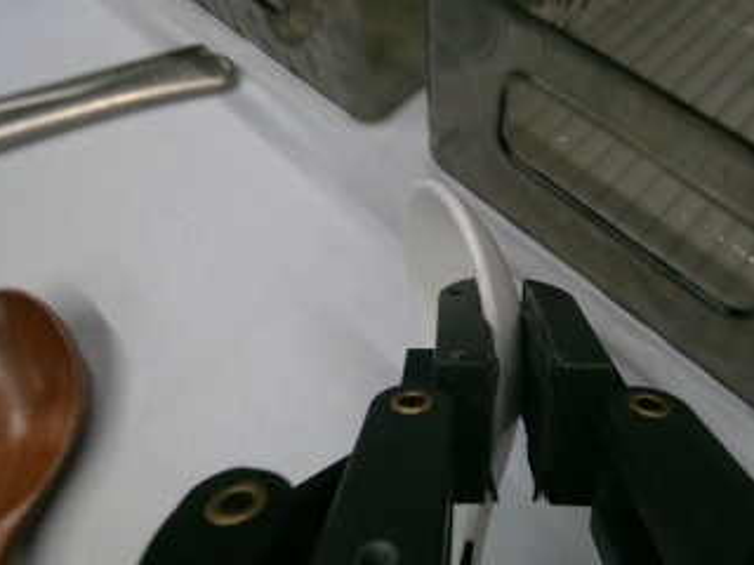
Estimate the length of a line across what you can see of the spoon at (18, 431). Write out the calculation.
True span ≈ 6.6 cm
Endpoints: (18, 293), (18, 533)
Span in pixels = 533 - 293 = 240 px
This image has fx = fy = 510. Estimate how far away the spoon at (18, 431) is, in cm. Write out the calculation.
Distance from the camera = focal length × true span / span in pixels = 510 × 6.6 / 240 = 14.0 cm
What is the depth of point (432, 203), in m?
0.13
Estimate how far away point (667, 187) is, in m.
0.18
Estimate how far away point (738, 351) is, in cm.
13.5
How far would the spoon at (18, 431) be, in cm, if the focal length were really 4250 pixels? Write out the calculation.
Distance from the camera = focal length × true span / span in pixels = 4250 × 6.6 / 240 = 116.9 cm
